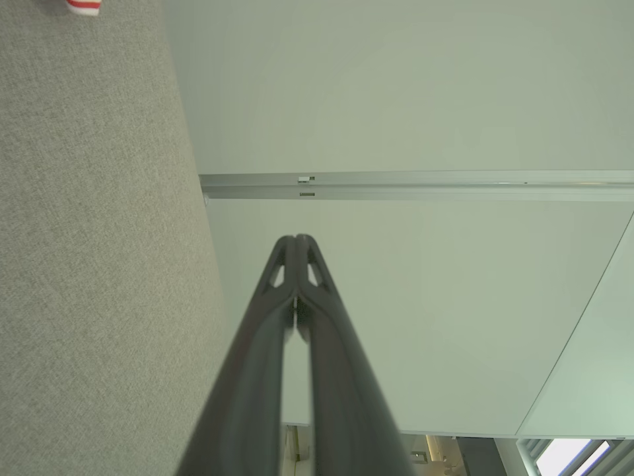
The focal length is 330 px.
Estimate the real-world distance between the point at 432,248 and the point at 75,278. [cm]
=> 67.2 centimeters
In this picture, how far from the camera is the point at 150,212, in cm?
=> 27.5 centimeters
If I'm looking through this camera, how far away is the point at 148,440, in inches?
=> 10.6 inches
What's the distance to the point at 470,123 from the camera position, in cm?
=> 61.5 centimeters
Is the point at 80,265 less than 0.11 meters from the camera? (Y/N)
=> N
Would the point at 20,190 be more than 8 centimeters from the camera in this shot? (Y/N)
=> Y
